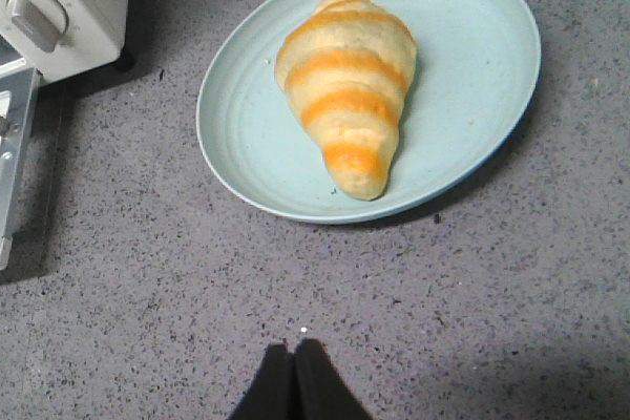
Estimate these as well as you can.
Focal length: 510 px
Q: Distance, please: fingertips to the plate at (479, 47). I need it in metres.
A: 0.260 metres
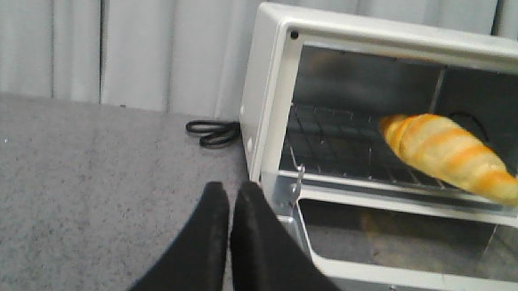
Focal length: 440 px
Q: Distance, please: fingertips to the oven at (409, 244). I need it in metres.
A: 0.383 metres
